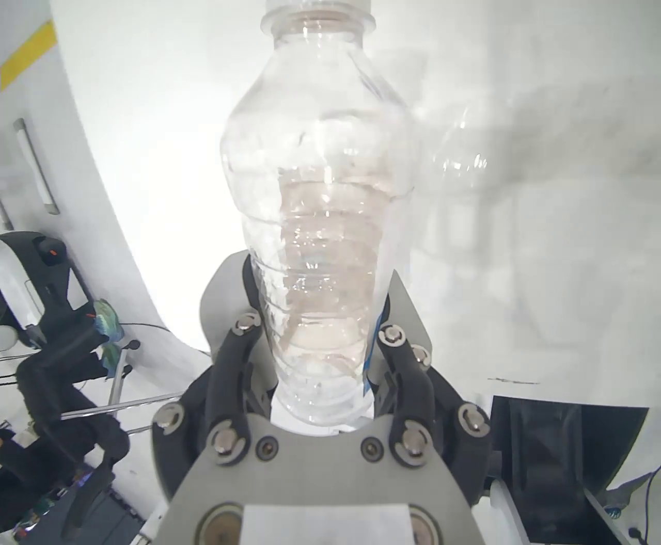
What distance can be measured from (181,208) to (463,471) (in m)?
0.242

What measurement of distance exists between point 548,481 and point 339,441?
2.746 feet

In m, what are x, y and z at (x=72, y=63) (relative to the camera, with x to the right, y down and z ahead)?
(-0.211, -0.179, 0.181)

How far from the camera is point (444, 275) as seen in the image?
0.167 meters

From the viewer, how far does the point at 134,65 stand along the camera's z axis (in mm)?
167

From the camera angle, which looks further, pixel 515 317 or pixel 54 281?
pixel 54 281

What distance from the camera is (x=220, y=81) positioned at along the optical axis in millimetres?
156

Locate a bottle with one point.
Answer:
[320, 170]

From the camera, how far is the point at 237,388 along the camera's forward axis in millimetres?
70

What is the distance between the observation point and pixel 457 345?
7.26 inches

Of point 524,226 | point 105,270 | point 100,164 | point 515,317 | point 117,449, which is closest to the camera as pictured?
point 524,226

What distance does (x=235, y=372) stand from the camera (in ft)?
0.240

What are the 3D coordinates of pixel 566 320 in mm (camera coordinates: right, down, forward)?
(164, 30, 156)

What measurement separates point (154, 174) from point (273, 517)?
24.4 centimetres

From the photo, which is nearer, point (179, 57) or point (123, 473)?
point (179, 57)

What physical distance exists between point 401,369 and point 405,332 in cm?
1.9

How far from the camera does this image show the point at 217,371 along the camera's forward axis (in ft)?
0.242

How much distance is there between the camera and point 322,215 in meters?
0.072
